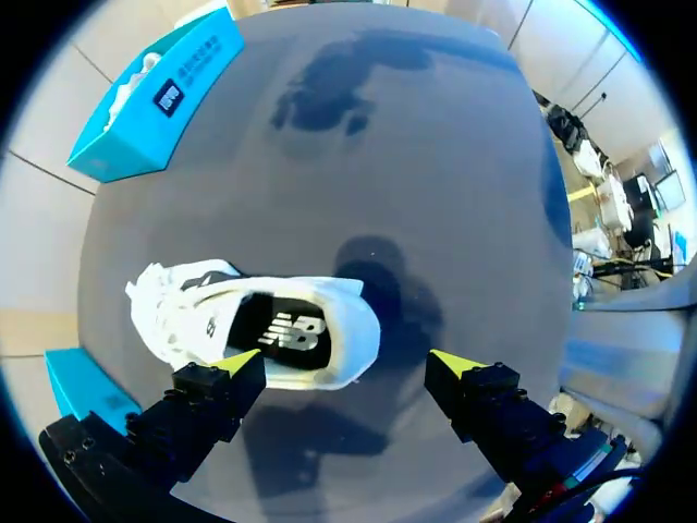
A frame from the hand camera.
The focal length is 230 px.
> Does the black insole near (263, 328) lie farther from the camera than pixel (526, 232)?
No
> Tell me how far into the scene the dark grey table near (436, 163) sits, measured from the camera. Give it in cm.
23.9 cm
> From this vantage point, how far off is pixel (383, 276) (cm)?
22.7 cm
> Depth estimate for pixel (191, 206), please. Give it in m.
0.250 m
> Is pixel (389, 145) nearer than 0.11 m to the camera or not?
No
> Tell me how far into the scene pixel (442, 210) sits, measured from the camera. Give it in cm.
23.2 cm
